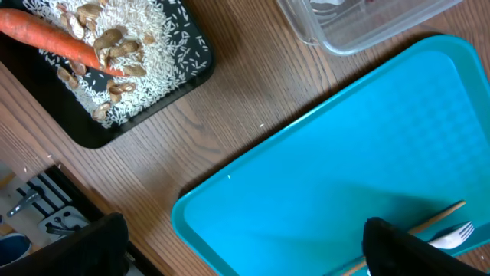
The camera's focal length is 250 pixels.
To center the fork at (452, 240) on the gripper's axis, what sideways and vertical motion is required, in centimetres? Right: 29 cm; down: 21 cm.
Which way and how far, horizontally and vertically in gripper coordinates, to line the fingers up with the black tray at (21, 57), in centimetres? Left: 25 cm; up: 3 cm.
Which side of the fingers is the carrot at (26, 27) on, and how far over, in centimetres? Left: 22 cm.
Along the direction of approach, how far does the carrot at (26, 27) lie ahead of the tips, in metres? About 0.20 m.
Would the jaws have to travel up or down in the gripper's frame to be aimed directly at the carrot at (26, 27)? Up.
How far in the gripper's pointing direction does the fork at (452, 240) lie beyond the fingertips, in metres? About 0.18 m.
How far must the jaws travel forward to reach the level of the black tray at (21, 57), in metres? About 0.21 m.
